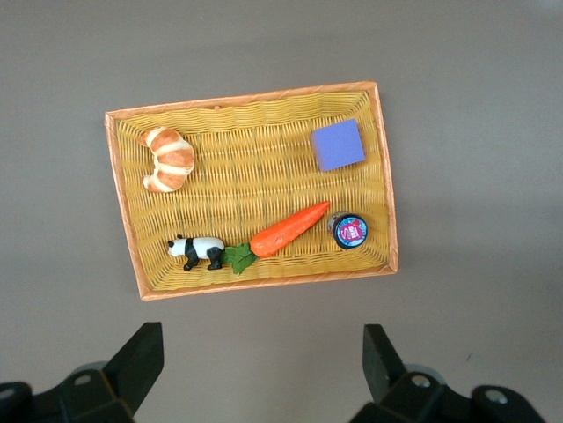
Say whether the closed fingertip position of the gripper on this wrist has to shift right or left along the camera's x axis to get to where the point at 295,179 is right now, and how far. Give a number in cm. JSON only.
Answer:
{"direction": "right", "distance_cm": 2.8}

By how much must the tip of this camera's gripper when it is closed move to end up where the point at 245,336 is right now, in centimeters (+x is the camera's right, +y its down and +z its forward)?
(-5.5, 14.4, 41.8)

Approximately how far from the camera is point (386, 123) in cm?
54.7

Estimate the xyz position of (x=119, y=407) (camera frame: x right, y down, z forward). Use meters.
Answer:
(-0.042, 0.048, 0.085)

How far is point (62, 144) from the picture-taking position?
0.549 metres

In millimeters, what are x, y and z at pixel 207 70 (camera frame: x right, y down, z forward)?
(-122, -228, 537)

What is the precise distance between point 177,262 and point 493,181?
1.758 ft

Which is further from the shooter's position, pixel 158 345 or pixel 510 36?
pixel 510 36

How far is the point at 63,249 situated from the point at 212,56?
0.401m

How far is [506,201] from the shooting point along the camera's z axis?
0.560 m

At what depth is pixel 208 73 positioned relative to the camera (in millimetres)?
538

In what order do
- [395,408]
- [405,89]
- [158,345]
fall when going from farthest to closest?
1. [405,89]
2. [158,345]
3. [395,408]

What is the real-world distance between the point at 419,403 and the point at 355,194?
1.543 ft

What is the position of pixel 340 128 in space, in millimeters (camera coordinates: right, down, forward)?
(80, -123, 483)

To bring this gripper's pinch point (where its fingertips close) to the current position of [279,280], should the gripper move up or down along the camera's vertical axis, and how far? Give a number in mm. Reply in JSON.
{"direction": "down", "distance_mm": 36}

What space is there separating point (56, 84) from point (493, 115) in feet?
2.307

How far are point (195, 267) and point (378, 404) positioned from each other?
502 mm

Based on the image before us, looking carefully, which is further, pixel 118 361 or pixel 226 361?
pixel 226 361

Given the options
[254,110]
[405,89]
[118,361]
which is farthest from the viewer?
[405,89]

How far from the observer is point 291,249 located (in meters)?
0.563

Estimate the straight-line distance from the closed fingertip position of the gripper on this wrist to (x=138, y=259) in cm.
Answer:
40.6

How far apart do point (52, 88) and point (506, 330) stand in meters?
0.853

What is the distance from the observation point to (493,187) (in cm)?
55.7

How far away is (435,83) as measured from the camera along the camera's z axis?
540 mm

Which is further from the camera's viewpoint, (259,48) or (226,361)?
(226,361)

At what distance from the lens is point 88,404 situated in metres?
0.091

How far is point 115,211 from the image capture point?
56.0 centimetres
